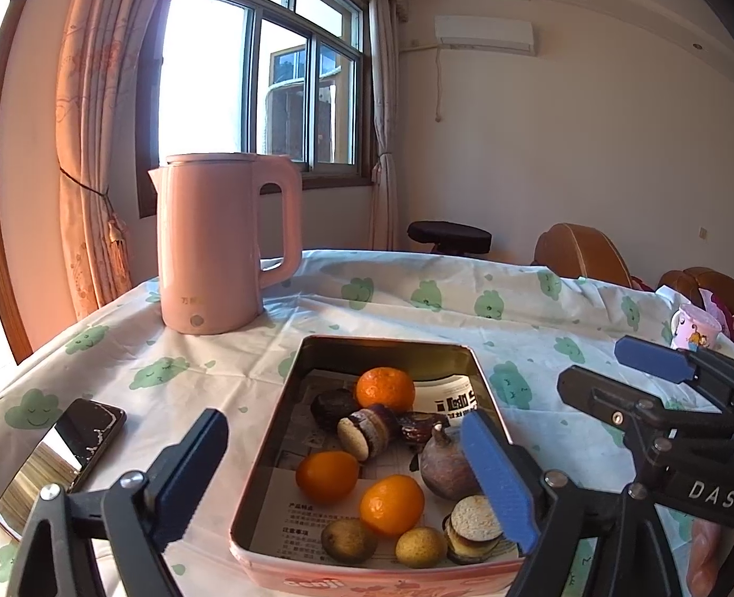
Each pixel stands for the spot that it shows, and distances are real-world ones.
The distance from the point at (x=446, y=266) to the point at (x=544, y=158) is 225.5 centimetres.
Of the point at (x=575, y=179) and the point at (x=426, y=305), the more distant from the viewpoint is the point at (x=575, y=179).
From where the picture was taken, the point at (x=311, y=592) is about 10.5 centimetres away.
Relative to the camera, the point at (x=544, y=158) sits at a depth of 203.2 centimetres.
